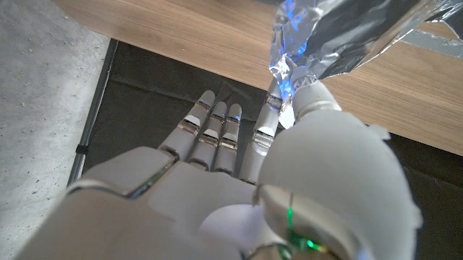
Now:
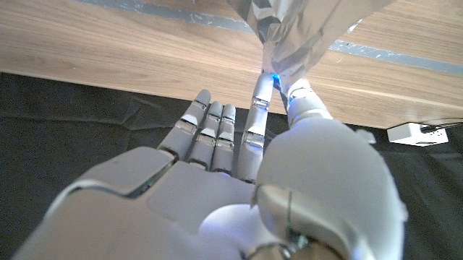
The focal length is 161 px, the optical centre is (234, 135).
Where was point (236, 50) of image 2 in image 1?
[394, 67]
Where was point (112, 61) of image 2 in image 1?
[224, 50]
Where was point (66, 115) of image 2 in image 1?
[166, 90]
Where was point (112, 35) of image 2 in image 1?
[242, 29]
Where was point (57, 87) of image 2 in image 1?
[160, 60]
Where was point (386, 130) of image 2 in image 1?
out of view
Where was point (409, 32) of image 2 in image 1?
out of view
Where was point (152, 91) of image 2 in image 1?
[246, 80]
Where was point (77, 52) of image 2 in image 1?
[195, 37]
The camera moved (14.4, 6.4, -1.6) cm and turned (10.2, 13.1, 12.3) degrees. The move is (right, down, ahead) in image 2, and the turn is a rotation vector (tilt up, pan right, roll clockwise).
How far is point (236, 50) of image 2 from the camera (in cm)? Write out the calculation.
Same point in image 1: (394, 67)
Lens distortion: small, but non-square pixels can throw off triangulation
Depth by eye ~ 30.5 cm
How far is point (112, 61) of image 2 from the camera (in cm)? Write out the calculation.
Same point in image 1: (224, 50)
Lens distortion: small, but non-square pixels can throw off triangulation
Depth by eye ~ 35.8 cm
